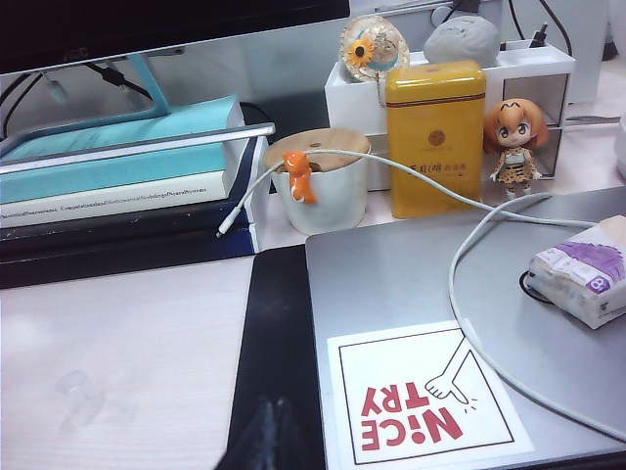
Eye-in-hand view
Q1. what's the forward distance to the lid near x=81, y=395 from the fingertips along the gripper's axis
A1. about 0.140 metres

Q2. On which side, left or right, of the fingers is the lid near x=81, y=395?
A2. left

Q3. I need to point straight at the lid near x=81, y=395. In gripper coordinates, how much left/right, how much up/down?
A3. left 0.158 metres and down 0.176 metres

